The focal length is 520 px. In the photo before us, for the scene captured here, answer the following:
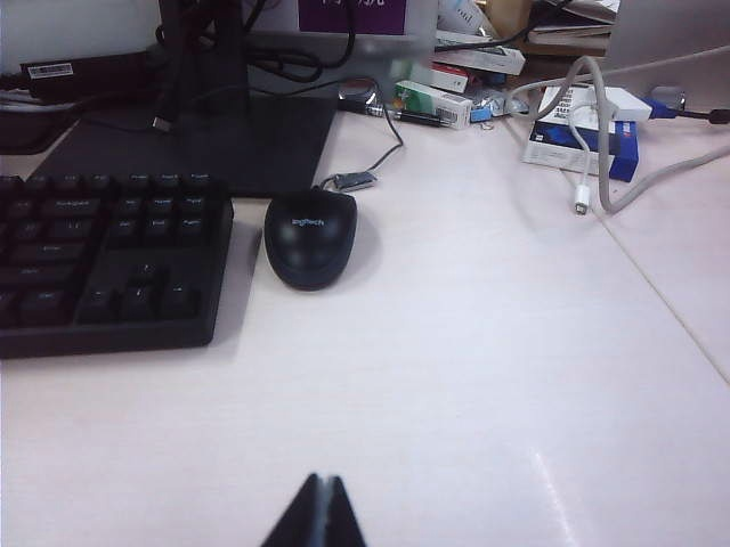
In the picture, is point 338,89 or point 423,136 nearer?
point 423,136

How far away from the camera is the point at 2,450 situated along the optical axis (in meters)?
0.231

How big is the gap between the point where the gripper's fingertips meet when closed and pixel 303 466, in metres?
0.146

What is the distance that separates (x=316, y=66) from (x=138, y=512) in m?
0.466

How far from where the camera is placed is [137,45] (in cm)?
54.9

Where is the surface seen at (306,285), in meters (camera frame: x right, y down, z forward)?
(-0.042, 0.006, 0.320)

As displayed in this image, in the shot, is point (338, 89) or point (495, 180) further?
point (338, 89)

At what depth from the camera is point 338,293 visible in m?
0.327

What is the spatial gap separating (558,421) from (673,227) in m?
0.235

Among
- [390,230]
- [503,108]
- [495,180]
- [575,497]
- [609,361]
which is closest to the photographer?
[575,497]

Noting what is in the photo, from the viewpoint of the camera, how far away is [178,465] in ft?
0.752

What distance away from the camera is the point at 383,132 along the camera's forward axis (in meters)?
0.536

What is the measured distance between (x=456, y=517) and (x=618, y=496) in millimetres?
73

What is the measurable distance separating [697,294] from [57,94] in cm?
59.2

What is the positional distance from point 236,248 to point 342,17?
0.312m

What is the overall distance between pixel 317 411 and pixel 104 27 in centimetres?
50.0

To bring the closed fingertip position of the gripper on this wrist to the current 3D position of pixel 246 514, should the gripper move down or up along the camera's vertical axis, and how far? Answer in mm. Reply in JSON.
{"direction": "down", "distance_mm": 60}

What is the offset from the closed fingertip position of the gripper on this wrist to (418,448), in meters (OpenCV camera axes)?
(0.029, 0.043, 0.146)

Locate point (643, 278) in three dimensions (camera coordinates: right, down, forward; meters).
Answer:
(0.182, 0.002, 0.352)

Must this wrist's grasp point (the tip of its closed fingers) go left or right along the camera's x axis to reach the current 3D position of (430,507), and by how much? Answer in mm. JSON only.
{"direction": "right", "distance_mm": 33}

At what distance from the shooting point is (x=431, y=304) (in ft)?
1.055

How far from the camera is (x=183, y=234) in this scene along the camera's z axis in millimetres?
308

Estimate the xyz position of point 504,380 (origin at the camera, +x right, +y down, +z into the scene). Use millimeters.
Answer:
(69, 56, 276)

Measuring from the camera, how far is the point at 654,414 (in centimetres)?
26.2

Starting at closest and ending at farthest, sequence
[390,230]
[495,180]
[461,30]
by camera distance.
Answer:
[390,230] → [495,180] → [461,30]

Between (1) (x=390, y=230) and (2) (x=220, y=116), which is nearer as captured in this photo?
(1) (x=390, y=230)

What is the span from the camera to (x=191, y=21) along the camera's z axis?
1.542 ft
